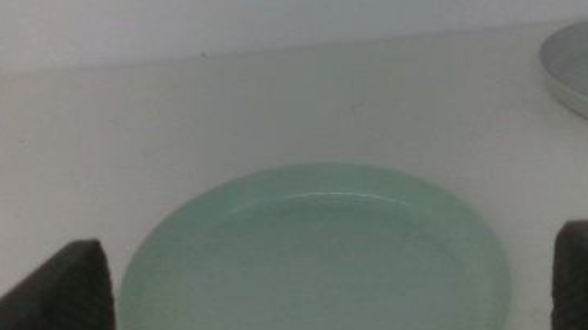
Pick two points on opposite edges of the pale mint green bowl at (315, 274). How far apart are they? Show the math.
True size: about 18.7 cm
Edge pixels: (125, 275), (509, 275)
Size in pixels = 509 - 125 = 384 px
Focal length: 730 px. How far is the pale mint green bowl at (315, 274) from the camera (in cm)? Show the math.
Depth = focal length * true size / size in pixels = 730 * 18.7 / 384 = 35.5 cm
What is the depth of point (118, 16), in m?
0.633
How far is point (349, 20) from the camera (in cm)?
65.4
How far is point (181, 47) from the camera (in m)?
0.651
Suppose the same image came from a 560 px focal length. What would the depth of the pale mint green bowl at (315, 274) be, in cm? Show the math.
Depth = focal length * true size / size in pixels = 560 * 18.7 / 384 = 27.3 cm
